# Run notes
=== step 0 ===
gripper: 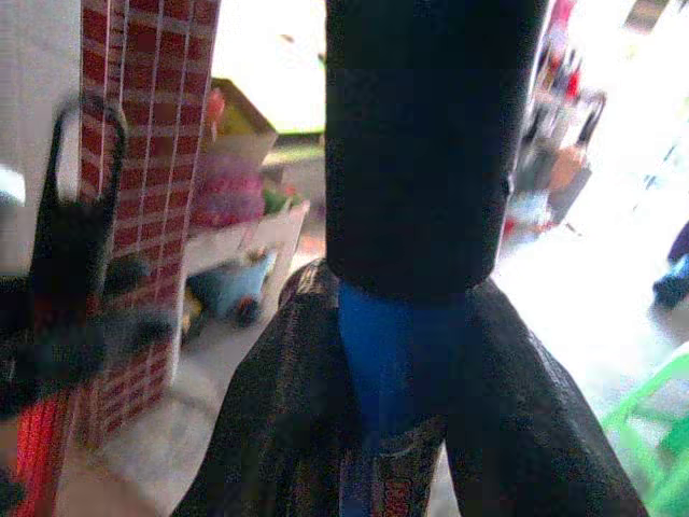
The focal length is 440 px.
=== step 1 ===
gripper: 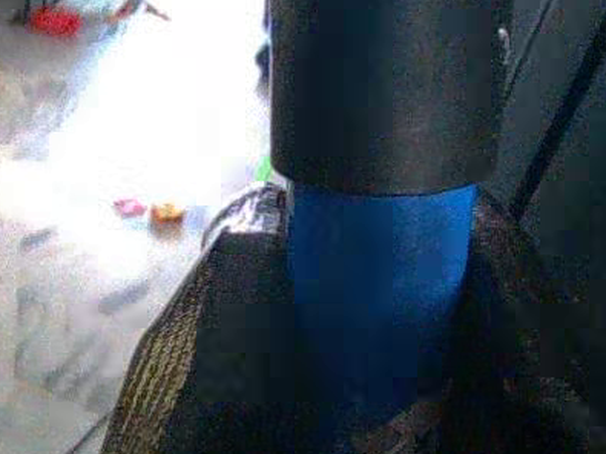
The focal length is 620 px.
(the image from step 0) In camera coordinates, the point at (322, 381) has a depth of 2 inches.
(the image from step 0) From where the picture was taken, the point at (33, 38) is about 25 inches away.
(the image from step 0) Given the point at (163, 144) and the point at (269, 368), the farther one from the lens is the point at (163, 144).
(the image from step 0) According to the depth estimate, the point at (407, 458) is 3 inches from the camera.
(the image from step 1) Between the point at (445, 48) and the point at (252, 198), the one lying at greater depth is the point at (252, 198).
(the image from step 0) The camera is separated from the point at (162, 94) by 25 inches.
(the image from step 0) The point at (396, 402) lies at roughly 3 inches from the camera.
